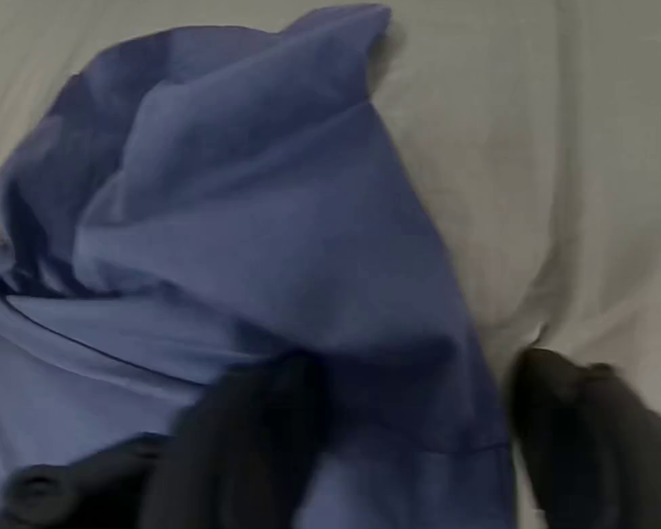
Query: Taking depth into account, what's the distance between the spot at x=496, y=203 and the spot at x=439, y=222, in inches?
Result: about 0.8 inches
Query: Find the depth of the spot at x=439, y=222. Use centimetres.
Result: about 11.5 centimetres
